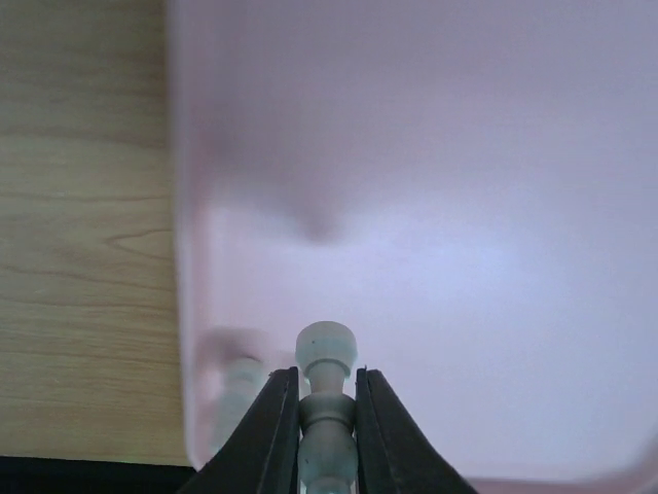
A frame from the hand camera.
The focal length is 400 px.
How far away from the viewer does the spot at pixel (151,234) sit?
The camera is 13.5cm from the spot at pixel (151,234).
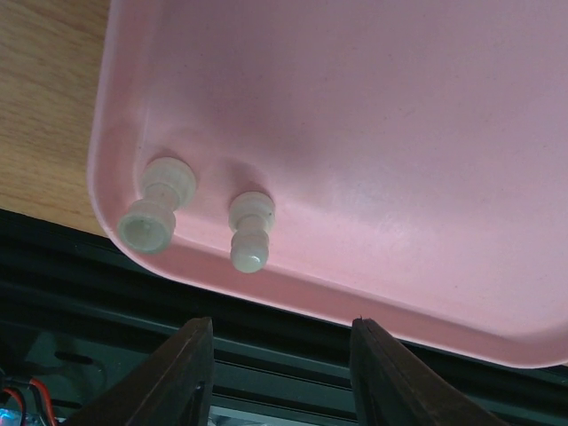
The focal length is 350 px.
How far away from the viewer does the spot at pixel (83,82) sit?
The camera is 9.8cm from the spot at pixel (83,82).
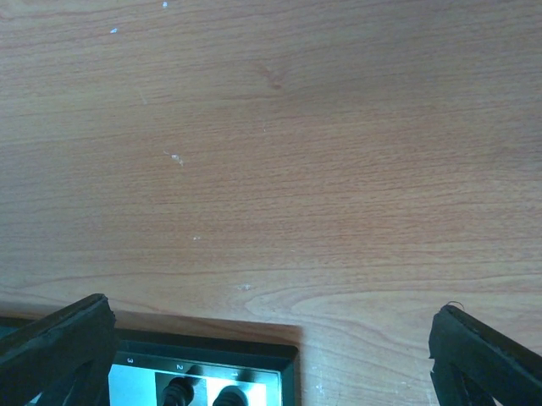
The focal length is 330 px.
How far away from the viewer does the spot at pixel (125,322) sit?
The camera is 20.6cm from the spot at pixel (125,322).
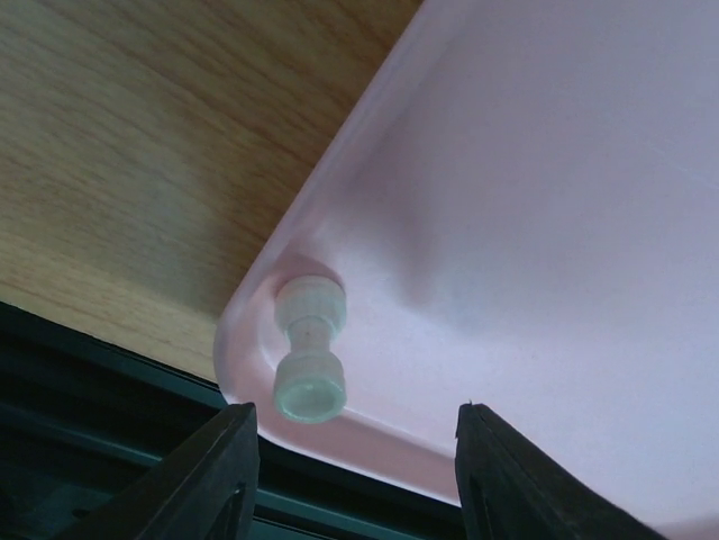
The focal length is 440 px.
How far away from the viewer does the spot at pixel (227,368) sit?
The camera is 10.0cm from the spot at pixel (227,368).
